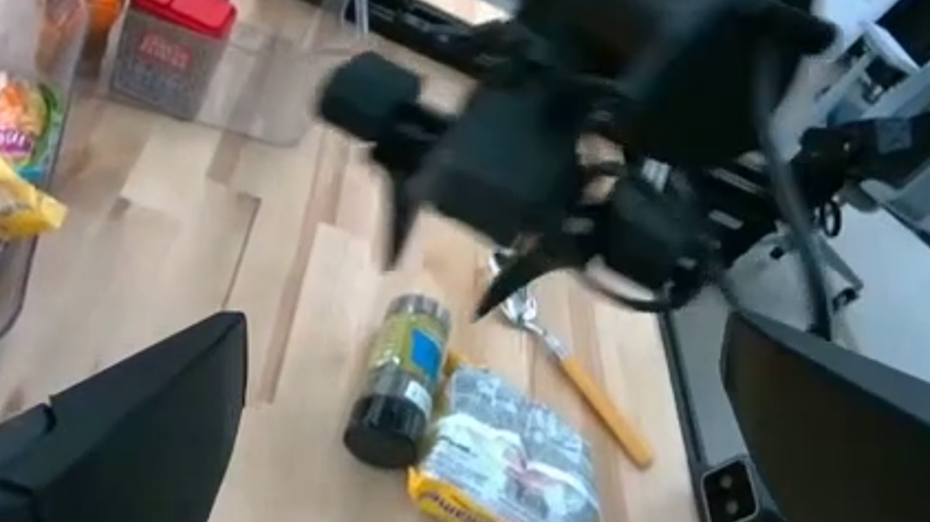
| the small spice jar @ (393,379) forward distance from tips along the approach axis | 26.2 centimeters |
| alignment offset from the gripper's centerline to the small spice jar @ (393,379) | 3.1 centimeters left, 17.6 centimeters down |
